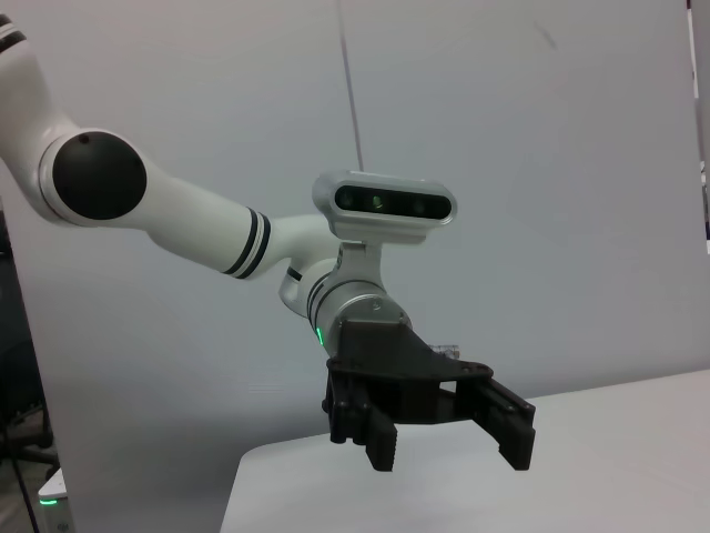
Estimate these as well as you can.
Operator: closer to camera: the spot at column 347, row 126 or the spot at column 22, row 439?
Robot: Of the spot at column 347, row 126 and the spot at column 22, row 439, the one in front from the camera's view is the spot at column 347, row 126.
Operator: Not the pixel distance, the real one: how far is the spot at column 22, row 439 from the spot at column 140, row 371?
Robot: A straight line from the spot at column 22, row 439 to the spot at column 140, row 371 would be 147.1 cm long.
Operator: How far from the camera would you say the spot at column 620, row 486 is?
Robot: In camera coordinates, the spot at column 620, row 486 has a depth of 63.0 cm.
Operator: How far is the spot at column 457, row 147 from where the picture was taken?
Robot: From the lens, the spot at column 457, row 147 is about 84.8 cm away.
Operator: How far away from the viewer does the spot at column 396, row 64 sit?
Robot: From the viewpoint of this photo, the spot at column 396, row 64 is 83.1 cm away.
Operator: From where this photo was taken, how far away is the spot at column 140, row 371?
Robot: The z-distance from the camera to the spot at column 140, row 371 is 85.0 cm.
